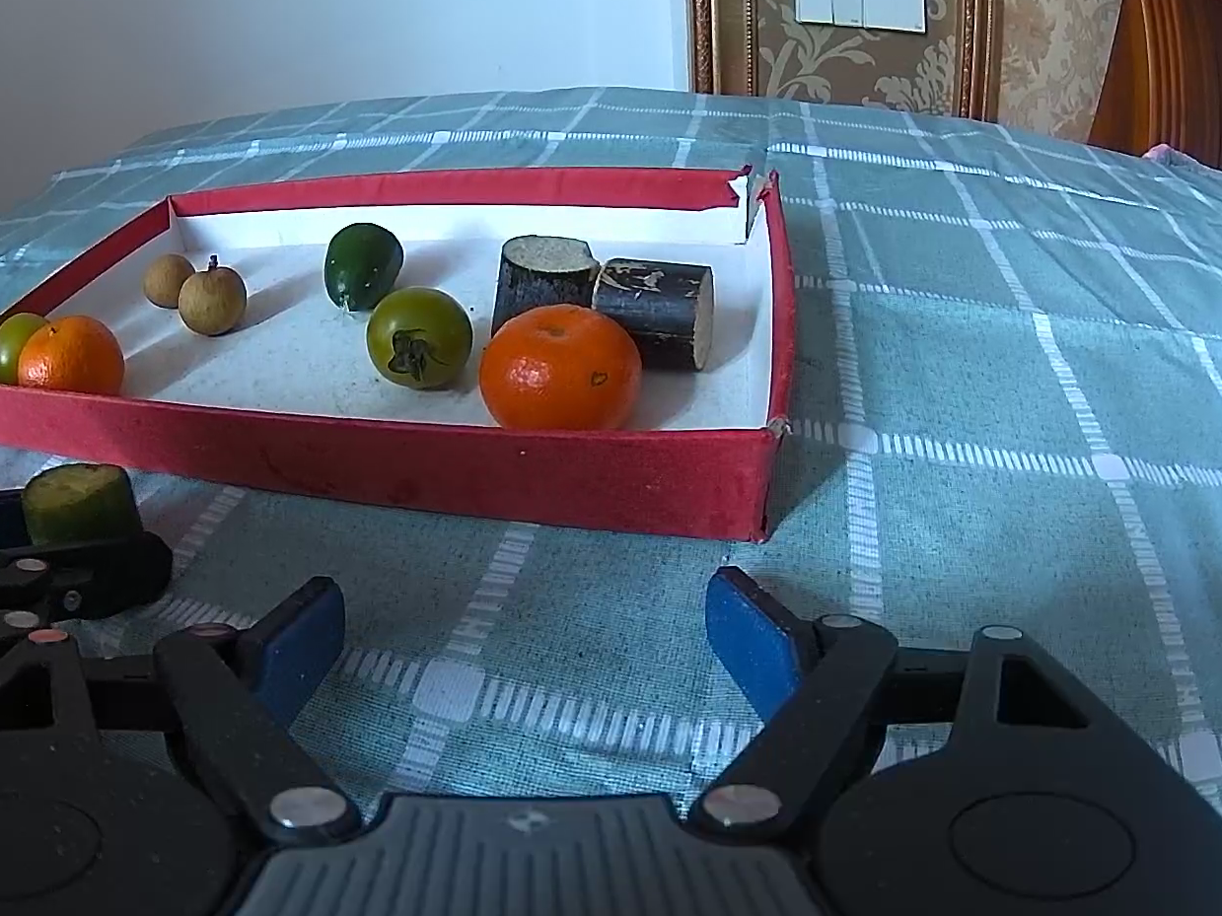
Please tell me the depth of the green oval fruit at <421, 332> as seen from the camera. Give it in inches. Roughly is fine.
9
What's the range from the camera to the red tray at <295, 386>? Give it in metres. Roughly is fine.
0.26
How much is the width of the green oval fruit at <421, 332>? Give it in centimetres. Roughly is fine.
3
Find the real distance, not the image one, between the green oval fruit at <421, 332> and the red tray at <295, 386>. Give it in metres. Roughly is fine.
0.06
